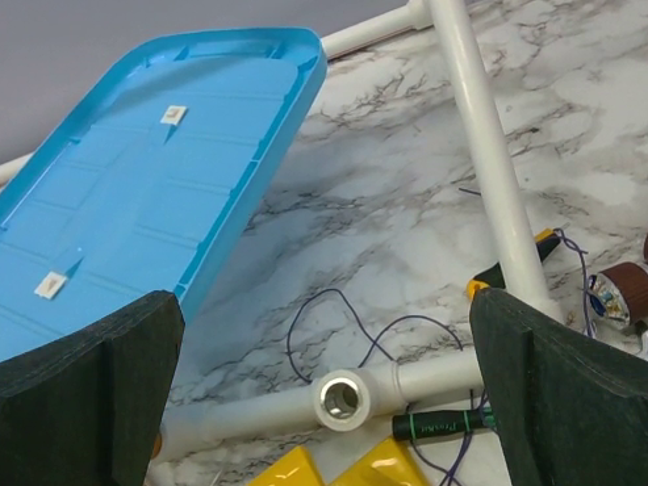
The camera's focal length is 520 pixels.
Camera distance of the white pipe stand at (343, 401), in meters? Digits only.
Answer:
0.333
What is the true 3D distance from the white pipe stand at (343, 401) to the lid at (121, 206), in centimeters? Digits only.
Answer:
20.5
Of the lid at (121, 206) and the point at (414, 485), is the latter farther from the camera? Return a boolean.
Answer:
false
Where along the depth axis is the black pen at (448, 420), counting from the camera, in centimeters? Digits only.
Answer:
33.2
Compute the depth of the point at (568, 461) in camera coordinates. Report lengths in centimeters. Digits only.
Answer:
8.6
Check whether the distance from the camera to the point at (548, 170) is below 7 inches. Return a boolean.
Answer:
false
